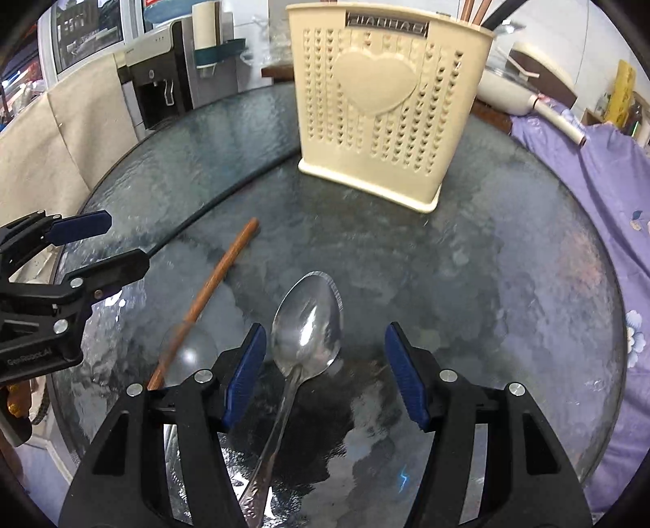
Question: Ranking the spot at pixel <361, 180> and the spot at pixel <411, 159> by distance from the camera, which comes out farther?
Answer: That's the spot at pixel <361, 180>.

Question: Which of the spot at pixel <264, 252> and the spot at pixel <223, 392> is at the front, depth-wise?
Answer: The spot at pixel <223, 392> is closest.

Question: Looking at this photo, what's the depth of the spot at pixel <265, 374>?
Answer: It's 123 mm away.

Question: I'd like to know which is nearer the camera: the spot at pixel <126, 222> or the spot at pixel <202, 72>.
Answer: It looks like the spot at pixel <126, 222> is nearer.

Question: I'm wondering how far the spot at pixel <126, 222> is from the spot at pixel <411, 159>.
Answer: The distance is about 271 mm.

